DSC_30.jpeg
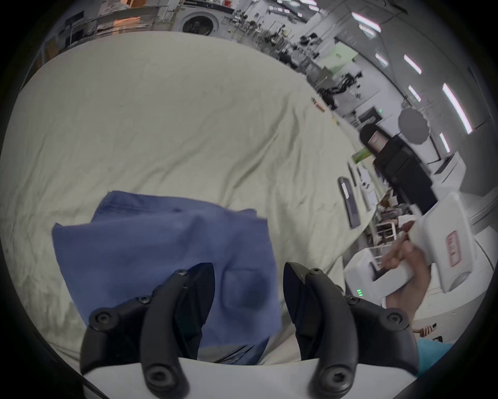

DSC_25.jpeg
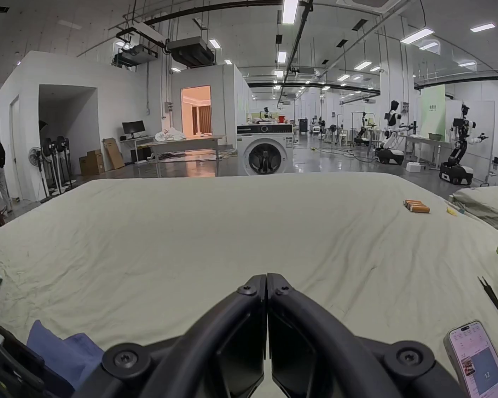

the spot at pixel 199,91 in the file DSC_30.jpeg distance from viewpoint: 0.237 m
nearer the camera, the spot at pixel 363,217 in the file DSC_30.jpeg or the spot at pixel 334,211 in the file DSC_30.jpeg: the spot at pixel 334,211 in the file DSC_30.jpeg
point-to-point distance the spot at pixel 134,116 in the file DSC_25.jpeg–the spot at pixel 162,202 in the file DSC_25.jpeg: 6.500 m
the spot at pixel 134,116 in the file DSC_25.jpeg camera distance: 5.572 m
